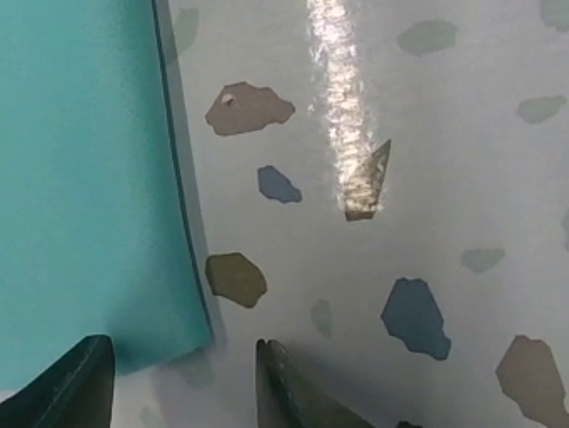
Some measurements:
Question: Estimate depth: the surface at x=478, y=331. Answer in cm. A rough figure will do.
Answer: Approximately 14 centimeters.

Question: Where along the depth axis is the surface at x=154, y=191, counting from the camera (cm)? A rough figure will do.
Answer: Approximately 15 centimeters.

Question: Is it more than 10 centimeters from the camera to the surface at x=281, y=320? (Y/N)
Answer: Y.

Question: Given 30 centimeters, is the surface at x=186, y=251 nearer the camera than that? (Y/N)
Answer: Y.

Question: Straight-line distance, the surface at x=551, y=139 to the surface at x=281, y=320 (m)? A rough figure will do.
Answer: Approximately 0.07 meters.

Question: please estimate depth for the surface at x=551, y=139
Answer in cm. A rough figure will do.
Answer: Approximately 13 centimeters.

